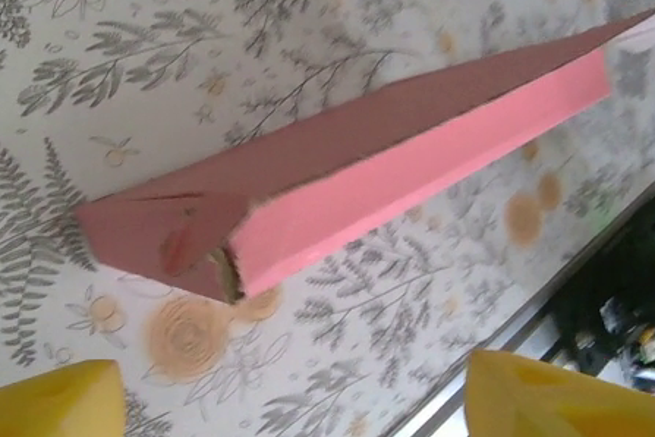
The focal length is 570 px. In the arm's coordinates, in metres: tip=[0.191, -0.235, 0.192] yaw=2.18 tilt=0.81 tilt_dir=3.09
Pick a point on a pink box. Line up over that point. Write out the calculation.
Pink box: pixel (472, 112)
Spot straight below the gripper: (63, 311)
Error right in the picture ≈ 0.092 m
Error up in the picture ≈ 0.065 m
Picture right, in the arm's axes = (cos(yaw), sin(yaw)) = (cos(2.18), sin(2.18)) = (-0.572, 0.820)
Picture up, in the arm's axes = (-sin(yaw), cos(yaw)) = (-0.820, -0.572)
Move = error right × picture right + error up × picture up = 0.092 × (-0.572, 0.820) + 0.065 × (-0.820, -0.572) = (-0.106, 0.038) m
Target = tip + move = (0.191, -0.235) + (-0.106, 0.038) = (0.085, -0.197) m
Distance to move = √((-0.106)² + 0.038²) = 0.113 m
Already lined up (within 0.02 m)? 0.113 ≥ 0.02, so no
